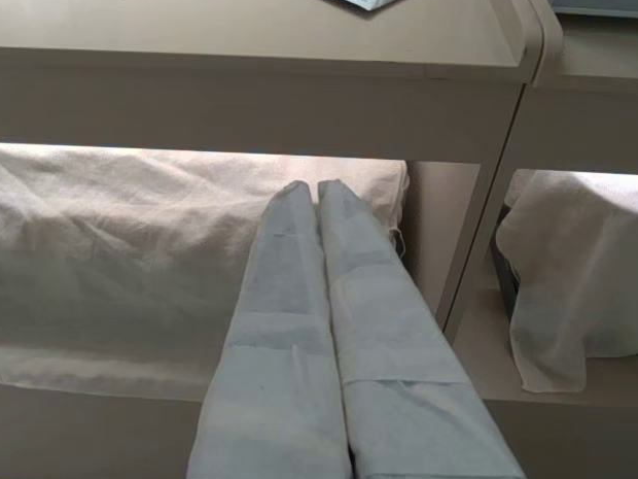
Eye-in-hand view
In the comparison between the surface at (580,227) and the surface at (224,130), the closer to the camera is the surface at (224,130).
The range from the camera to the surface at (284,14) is 58.3 cm.
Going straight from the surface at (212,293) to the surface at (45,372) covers 25.7 cm.
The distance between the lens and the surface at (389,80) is 55.2 cm.
